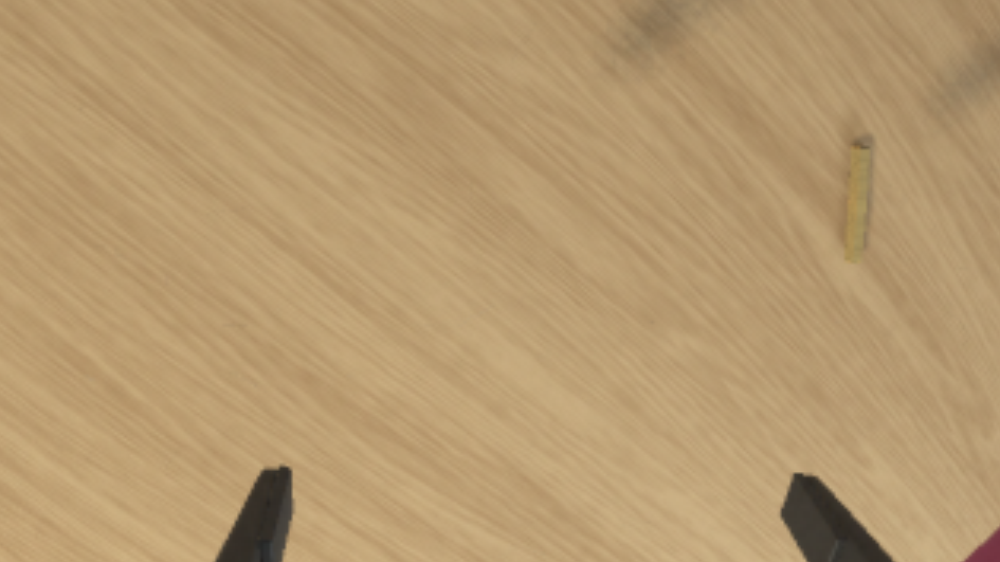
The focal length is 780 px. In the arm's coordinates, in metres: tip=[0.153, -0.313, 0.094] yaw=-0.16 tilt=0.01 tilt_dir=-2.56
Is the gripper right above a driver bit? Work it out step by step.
Driver bit: pixel (858, 204)
Spot straight below the gripper: (503, 289)
Error right in the image ≈ 0.117 m
Error up in the image ≈ 0.038 m
Image right, in the arm's axes = (cos(yaw), sin(yaw)) = (cos(-0.16), sin(-0.16)) = (0.987, -0.159)
Image up, in the arm's axes = (-sin(yaw), cos(yaw)) = (0.159, 0.987)
Move = error right × image right + error up × image up = 0.117 × (0.987, -0.159) + 0.038 × (0.159, 0.987) = (0.122, 0.019) m
Target = tip + move = (0.153, -0.313) + (0.122, 0.019) = (0.275, -0.294) m
Distance to move = √(0.122² + 0.019²) = 0.123 m
Lined up (within 0.02 m)? 0.123 ≥ 0.02, so no
